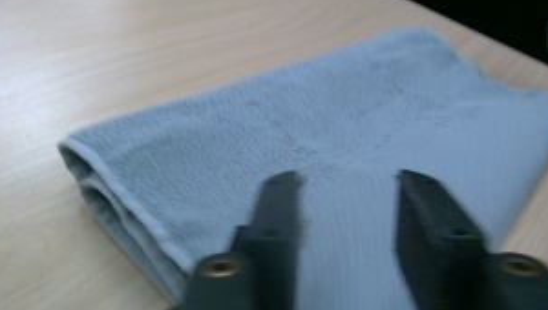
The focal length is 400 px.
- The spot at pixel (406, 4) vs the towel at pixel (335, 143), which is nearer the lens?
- the towel at pixel (335, 143)
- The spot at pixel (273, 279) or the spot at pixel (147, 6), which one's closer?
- the spot at pixel (273, 279)
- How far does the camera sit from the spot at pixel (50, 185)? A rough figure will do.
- approx. 22 centimetres
